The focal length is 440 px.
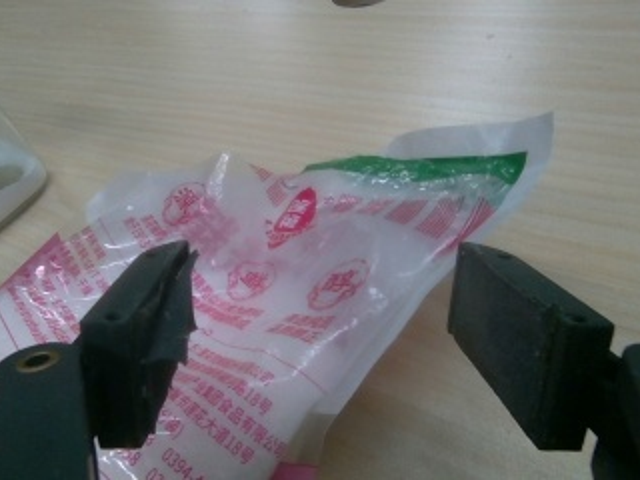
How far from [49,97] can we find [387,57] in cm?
25.9

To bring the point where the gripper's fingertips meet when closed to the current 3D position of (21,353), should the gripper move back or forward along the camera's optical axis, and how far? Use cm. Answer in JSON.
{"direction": "back", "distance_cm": 5.0}

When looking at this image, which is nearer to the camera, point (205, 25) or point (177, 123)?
point (177, 123)

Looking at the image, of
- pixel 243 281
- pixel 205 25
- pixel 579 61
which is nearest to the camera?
pixel 243 281

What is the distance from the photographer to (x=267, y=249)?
0.147 m

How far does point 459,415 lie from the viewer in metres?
0.136

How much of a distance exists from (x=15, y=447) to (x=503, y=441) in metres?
0.126

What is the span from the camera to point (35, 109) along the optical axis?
31.3 centimetres

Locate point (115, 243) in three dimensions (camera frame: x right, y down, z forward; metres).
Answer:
(-0.074, 0.001, 0.150)

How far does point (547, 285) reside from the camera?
0.080 m

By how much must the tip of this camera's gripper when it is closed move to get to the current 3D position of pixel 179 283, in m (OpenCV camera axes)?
(-0.028, 0.002, -0.025)

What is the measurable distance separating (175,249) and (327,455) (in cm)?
8.2

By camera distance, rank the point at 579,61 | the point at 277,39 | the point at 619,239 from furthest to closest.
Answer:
1. the point at 277,39
2. the point at 579,61
3. the point at 619,239

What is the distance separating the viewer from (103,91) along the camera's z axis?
0.314 meters

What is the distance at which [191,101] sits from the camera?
0.283 m

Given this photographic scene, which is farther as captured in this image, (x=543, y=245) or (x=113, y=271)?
(x=543, y=245)

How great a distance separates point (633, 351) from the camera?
6.7 centimetres

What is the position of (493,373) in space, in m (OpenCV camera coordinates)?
(0.033, 0.025, 0.086)

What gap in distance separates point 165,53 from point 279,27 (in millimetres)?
94

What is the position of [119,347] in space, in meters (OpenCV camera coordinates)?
(-0.030, 0.016, 0.063)

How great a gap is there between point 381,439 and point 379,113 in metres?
0.170

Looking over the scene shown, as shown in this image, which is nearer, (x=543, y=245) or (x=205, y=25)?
(x=543, y=245)

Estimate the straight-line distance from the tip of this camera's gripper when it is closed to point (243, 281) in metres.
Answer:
0.034

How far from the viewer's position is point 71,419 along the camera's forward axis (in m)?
0.050

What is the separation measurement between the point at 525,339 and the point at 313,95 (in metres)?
0.219

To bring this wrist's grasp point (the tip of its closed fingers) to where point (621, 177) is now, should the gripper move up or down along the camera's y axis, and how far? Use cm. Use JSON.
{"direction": "up", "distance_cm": 3.2}

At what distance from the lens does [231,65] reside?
308 mm
